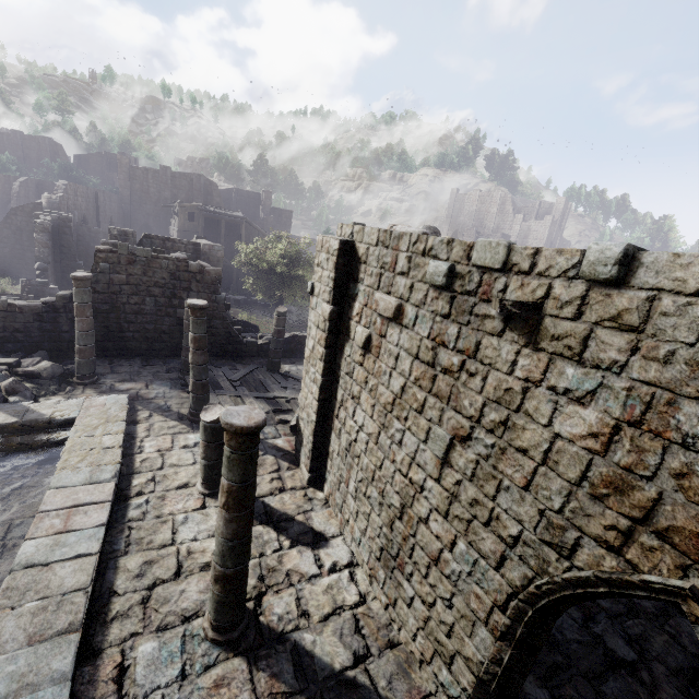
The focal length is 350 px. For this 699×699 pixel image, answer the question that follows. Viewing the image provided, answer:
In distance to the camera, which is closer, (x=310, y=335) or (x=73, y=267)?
(x=310, y=335)

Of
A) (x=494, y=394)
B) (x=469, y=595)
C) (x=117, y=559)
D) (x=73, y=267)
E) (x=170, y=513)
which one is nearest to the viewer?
(x=494, y=394)

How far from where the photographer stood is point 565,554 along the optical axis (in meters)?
3.78

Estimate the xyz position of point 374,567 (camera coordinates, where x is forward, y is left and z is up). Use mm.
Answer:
(7051, -496, -4396)

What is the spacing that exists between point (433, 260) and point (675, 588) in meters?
4.50

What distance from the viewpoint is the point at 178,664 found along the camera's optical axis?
5305mm

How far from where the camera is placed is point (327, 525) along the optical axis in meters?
8.41

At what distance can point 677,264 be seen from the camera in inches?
118

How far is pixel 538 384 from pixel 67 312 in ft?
55.7

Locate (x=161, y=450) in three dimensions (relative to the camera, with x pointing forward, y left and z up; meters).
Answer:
(9.88, 5.33, -2.86)

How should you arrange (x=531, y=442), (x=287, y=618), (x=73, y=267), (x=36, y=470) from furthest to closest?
1. (x=73, y=267)
2. (x=36, y=470)
3. (x=287, y=618)
4. (x=531, y=442)

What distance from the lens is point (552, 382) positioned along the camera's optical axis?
155 inches

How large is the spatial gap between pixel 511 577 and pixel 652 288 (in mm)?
3646

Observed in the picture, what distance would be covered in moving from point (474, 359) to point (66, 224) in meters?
32.0

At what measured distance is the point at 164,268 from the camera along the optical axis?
49.6ft

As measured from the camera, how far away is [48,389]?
11898 millimetres

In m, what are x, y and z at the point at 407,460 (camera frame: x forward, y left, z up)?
(6.14, -1.03, -1.95)

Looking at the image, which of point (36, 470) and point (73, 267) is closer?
point (36, 470)

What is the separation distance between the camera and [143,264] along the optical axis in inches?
582

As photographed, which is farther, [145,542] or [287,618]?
[145,542]

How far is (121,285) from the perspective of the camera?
14.7 m

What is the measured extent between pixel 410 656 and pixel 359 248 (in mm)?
7650

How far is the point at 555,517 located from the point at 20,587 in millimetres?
8062
